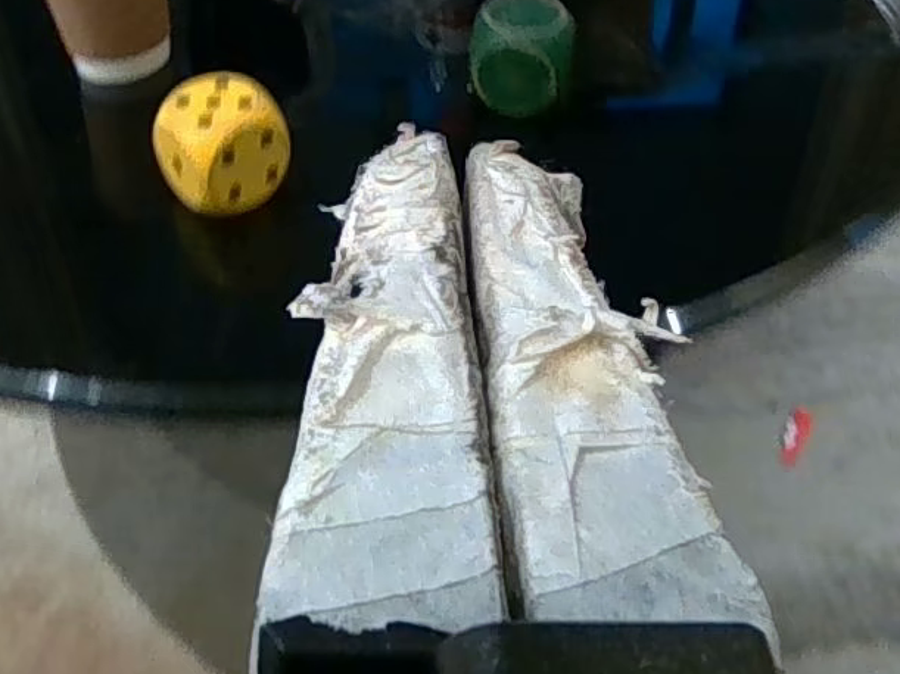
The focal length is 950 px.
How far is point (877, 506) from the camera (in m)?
0.804
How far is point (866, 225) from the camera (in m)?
0.440
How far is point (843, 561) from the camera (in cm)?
76.9
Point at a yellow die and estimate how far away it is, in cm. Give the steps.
Pixel: (224, 146)
Edges: (199, 75), (244, 210)
Apparent size = √((244 − 199)² + (210 − 75)²) = 142 px
True size ≈ 7.0 cm
Depth = focal length × true size ÷ apparent size = 950 × 7.0 ÷ 142 = 46.8 cm
